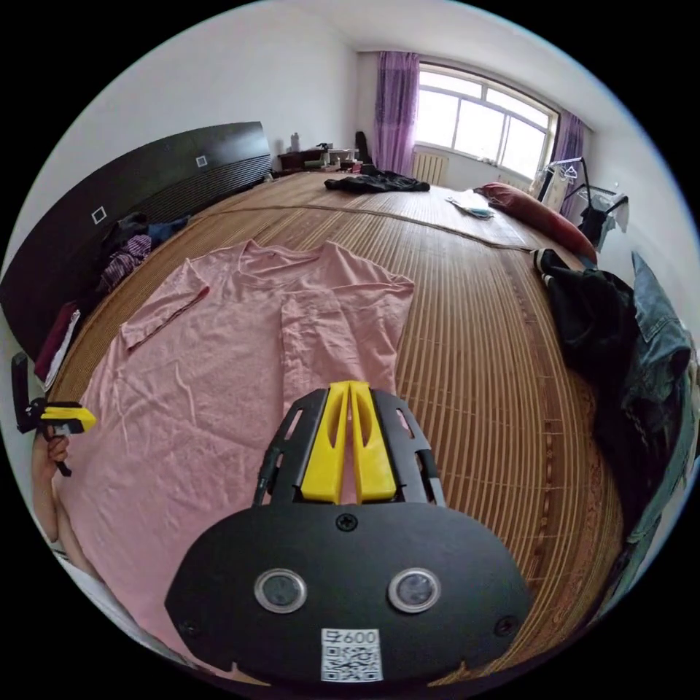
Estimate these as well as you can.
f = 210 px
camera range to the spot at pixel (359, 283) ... 581 millimeters
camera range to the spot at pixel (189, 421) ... 358 millimeters
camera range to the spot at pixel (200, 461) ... 314 millimeters
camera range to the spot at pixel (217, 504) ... 276 millimeters
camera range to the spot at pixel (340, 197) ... 1152 millimeters
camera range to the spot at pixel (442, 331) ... 500 millimeters
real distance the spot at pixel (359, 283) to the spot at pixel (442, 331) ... 272 millimeters
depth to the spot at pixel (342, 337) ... 473 millimeters
